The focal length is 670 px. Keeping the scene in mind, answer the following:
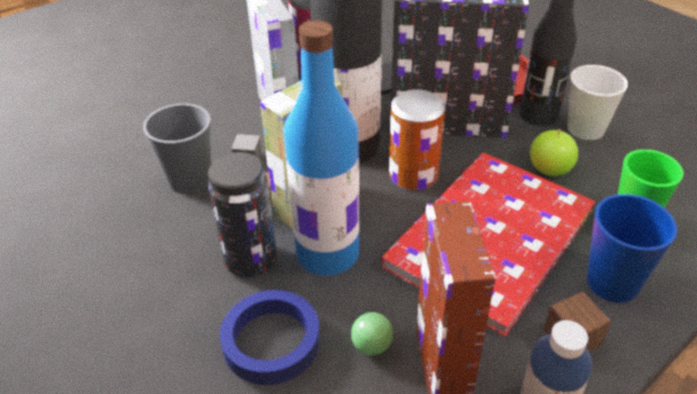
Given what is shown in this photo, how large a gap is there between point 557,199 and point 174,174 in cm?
49.0

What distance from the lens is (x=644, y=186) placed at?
2.474 ft

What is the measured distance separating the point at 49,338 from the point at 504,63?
63.7 cm

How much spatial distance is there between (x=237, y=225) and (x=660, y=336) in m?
0.470

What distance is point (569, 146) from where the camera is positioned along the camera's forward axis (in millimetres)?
873

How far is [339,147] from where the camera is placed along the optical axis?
0.667m

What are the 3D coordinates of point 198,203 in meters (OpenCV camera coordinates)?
(-0.193, 0.008, 0.883)

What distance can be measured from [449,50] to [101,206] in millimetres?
496

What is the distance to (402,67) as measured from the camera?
2.974 ft

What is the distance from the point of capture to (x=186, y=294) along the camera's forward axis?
77.4 centimetres

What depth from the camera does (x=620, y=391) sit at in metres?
0.672

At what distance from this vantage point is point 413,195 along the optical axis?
88.7cm

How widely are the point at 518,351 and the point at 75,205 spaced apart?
0.579 metres

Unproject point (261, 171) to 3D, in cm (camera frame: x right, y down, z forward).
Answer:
(-9.0, -2.7, 70.9)

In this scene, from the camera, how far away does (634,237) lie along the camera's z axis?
0.756 m

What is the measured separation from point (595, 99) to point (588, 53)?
0.274m

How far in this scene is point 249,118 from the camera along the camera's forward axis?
101.7 centimetres

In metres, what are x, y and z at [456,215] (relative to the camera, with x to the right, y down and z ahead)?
(0.095, 0.016, 0.586)
